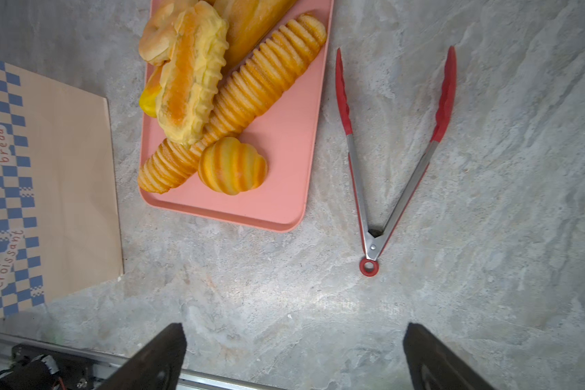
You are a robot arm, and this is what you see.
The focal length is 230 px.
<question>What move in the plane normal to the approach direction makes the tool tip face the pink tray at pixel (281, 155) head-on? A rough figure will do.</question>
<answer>2 cm to the left, 0 cm up</answer>
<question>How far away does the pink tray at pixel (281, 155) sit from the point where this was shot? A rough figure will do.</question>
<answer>about 31 cm</answer>
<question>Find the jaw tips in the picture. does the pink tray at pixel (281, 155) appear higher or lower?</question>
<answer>higher</answer>
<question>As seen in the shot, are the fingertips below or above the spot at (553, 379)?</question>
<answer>above</answer>
